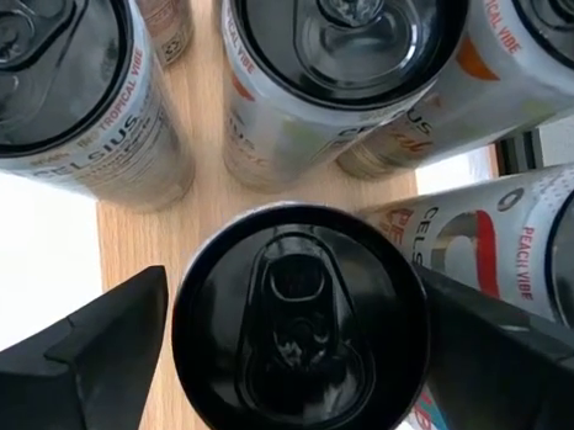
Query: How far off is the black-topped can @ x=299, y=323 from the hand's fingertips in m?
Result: about 0.027 m
